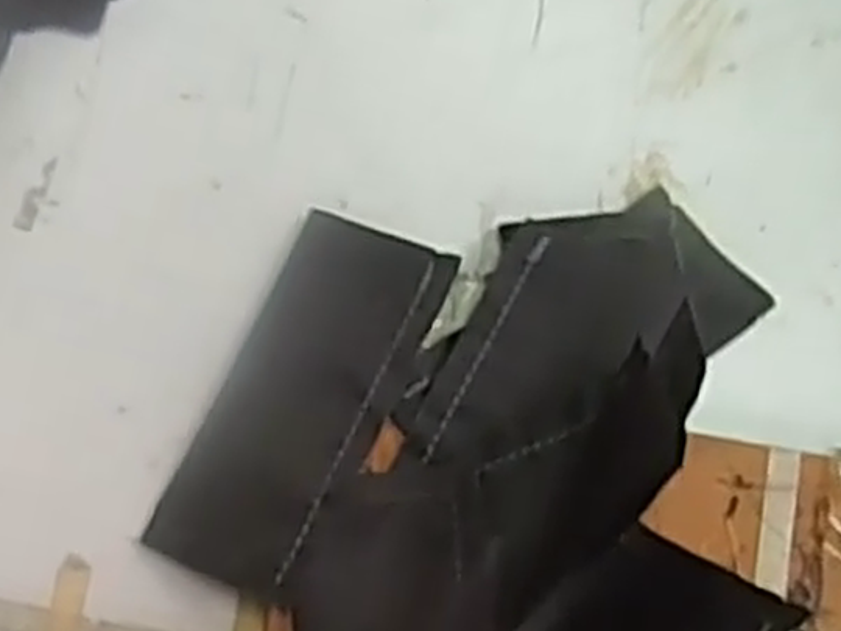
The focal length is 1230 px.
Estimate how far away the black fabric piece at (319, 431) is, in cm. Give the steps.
Endpoints: (394, 235), (212, 581)
True size ~ 11.7 cm
Apparent size = sqrt((394 - 212)**2 + (581 - 235)**2) = 391 px
Distance from the camera = focal length * true size / apparent size = 1230 * 11.7 / 391 = 36.8 cm
